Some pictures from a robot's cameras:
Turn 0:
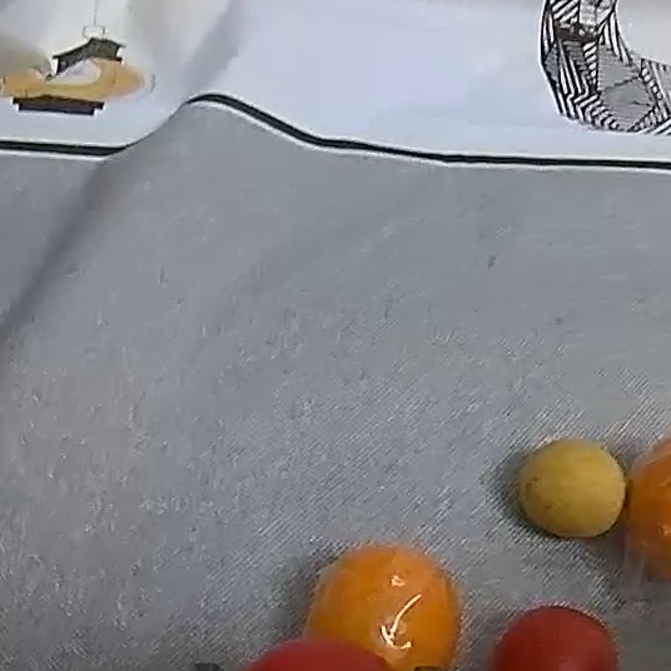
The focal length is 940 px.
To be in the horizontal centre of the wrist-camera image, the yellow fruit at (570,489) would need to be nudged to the left.
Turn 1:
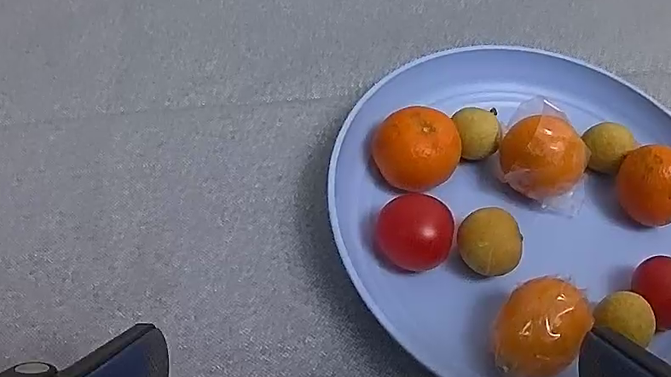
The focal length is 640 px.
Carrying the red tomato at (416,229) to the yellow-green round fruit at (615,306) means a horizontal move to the right in the frame.
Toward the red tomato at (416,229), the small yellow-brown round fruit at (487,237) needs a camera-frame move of 1.1 inches to the left, 0.2 inches up and 0.1 inches back.
